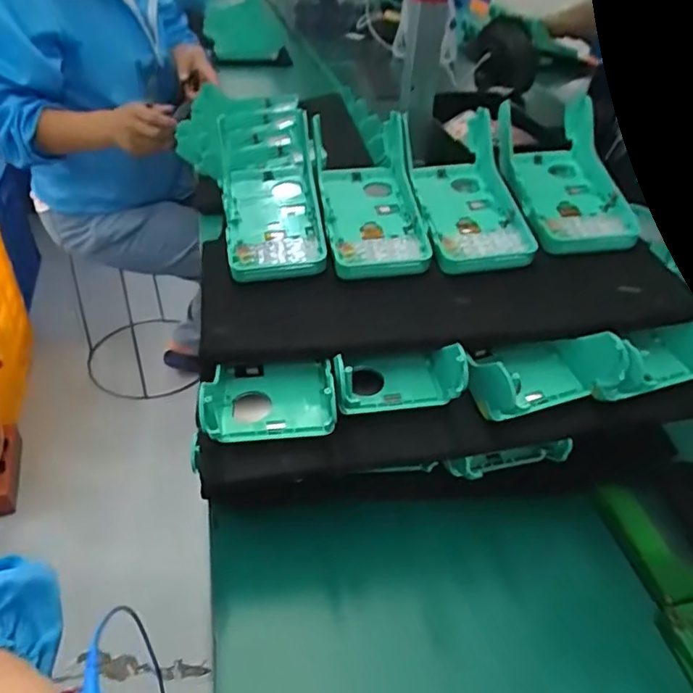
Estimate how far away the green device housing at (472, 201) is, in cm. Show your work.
Edges: (471, 120), (526, 266)
Real span ≈ 13.0 cm
Apparent span = √((526 − 471)² + (266 − 120)²) = 156 px
Focal length ≈ 580 px
Depth = focal length × real span ÷ apparent span = 580 × 13.0 ÷ 156 = 48.3 cm
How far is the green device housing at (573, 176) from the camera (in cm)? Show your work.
Edges: (506, 102), (565, 255)
Real span ≈ 14.0 cm
Apparent span = √((565 − 506)² + (255 − 102)²) = 164 px
Depth = focal length × real span ÷ apparent span = 580 × 14.0 ÷ 164 = 49.5 cm
